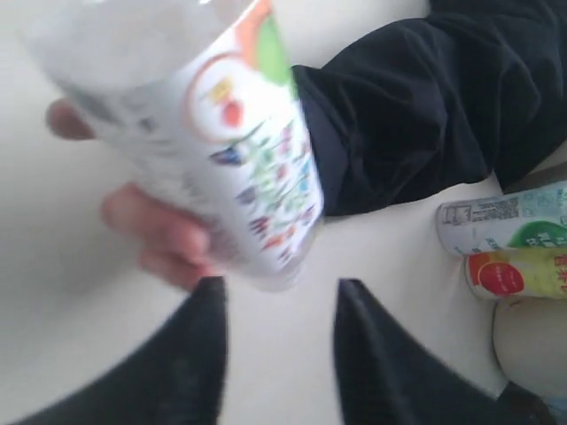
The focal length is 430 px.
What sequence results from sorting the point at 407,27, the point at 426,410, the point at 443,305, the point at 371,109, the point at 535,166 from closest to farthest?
the point at 426,410, the point at 371,109, the point at 407,27, the point at 443,305, the point at 535,166

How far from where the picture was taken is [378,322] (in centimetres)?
9.2

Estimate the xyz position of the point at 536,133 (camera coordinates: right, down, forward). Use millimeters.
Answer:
(278, -65, 482)

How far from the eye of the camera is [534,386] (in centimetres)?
47.7

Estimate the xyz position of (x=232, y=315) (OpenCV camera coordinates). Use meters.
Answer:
(-0.035, 0.088, 0.312)

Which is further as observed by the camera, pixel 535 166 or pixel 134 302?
pixel 535 166

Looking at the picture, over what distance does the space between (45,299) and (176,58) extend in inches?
7.74

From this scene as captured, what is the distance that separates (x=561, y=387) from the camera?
0.447m

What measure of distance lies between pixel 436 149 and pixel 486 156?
0.336 ft

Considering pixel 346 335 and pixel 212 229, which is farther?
pixel 212 229

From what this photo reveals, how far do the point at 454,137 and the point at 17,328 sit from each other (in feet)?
1.105

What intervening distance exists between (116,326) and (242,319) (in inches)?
3.50

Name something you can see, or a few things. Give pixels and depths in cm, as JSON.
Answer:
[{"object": "black sleeve", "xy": [416, 106], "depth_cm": 32.2}, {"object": "yellow bottle", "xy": [518, 274], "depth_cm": 45.5}, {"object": "small green-white label bottle", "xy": [505, 220], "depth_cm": 42.7}]

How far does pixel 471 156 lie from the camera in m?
0.388

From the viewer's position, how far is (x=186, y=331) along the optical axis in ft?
0.282

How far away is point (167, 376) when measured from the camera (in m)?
0.071

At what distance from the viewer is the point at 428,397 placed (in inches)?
2.59

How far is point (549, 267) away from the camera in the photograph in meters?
0.432
